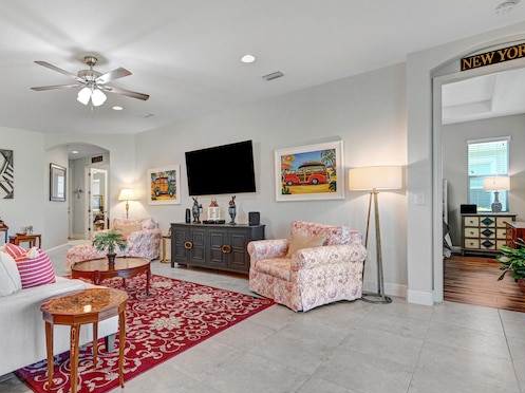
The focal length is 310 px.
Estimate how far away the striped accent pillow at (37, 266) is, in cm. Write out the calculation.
Endpoints: (29, 249), (39, 286)
True size ≈ 26.0 cm
Size in pixels = sqrt((39 - 29)^2 + (286 - 249)^2) = 38 px
Distance from the camera = focal length * true size / size in pixels = 310 * 26.0 / 38 = 212.1 cm
